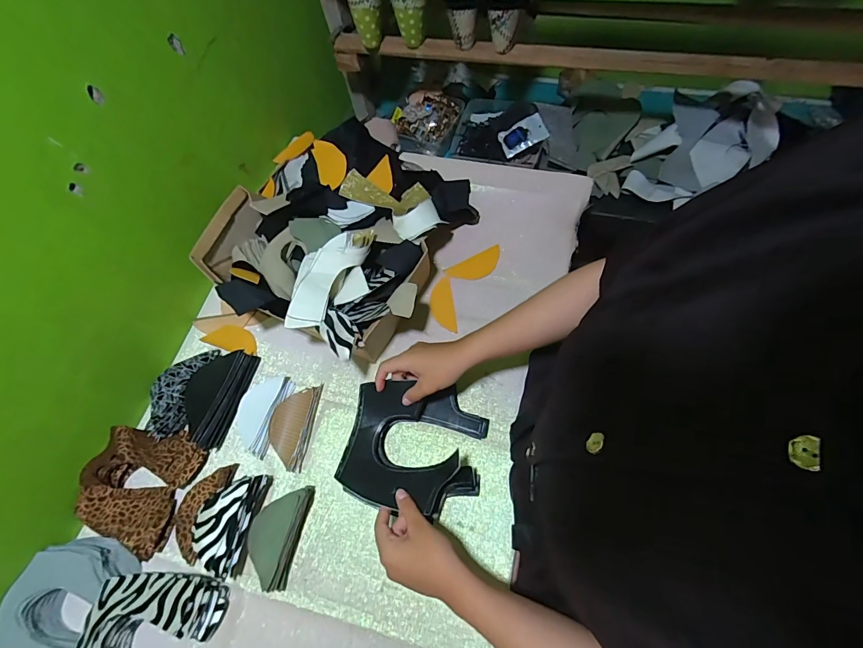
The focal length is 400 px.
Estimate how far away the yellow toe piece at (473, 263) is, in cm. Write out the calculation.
Edge pixels: (446, 275), (500, 248)
Physical size ~ 10.6 cm
Size in pixels = sqrt((500 - 446)**2 + (275 - 248)**2) = 60 px
Depth = focal length * physical size / size in pixels = 400 * 10.6 / 60 = 70.7 cm
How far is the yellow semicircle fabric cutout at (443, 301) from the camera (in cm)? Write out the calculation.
Edge pixels: (445, 275), (454, 333)
Physical size ~ 9.9 cm
Size in pixels = sqrt((454 - 445)**2 + (333 - 275)**2) = 59 px
Depth = focal length * physical size / size in pixels = 400 * 9.9 / 59 = 67.1 cm
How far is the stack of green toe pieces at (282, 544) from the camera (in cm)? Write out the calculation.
Edge pixels: (302, 487), (268, 592)
Physical size ~ 14.6 cm
Size in pixels = sqrt((302 - 268)**2 + (592 - 487)**2) = 110 px
Depth = focal length * physical size / size in pixels = 400 * 14.6 / 110 = 53.1 cm
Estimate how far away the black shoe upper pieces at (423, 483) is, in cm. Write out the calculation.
Edge pixels: (334, 475), (479, 475)
Physical size ~ 19.5 cm
Size in pixels = 479 - 334 = 145 px
Depth = focal length * physical size / size in pixels = 400 * 19.5 / 145 = 53.8 cm
